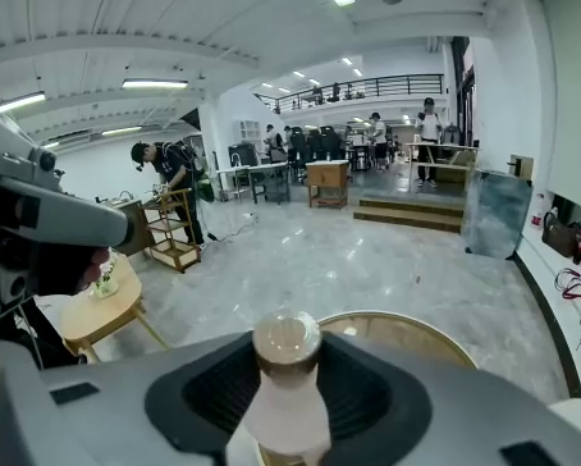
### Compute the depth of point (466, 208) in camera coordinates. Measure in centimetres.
166.1 cm

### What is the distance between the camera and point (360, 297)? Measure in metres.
1.255 m

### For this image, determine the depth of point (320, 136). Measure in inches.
134.6 in

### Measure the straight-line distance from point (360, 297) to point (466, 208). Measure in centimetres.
165.9 cm

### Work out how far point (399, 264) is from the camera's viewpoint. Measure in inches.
60.1 in

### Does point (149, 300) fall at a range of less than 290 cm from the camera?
Yes

